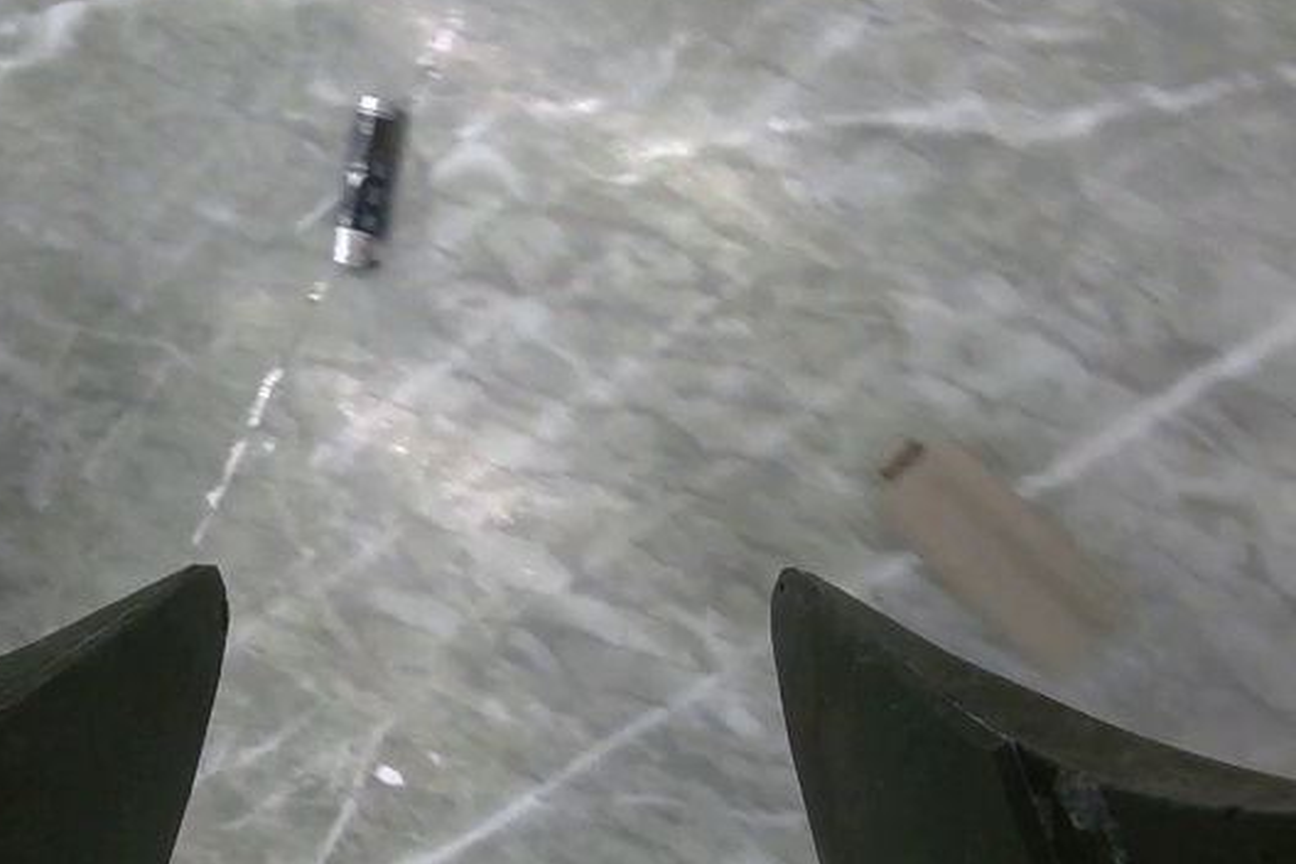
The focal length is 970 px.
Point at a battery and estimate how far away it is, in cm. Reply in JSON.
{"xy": [376, 121], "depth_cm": 24.7}
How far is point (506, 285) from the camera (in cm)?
24.3
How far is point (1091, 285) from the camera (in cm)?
20.3
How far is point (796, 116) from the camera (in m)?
0.218
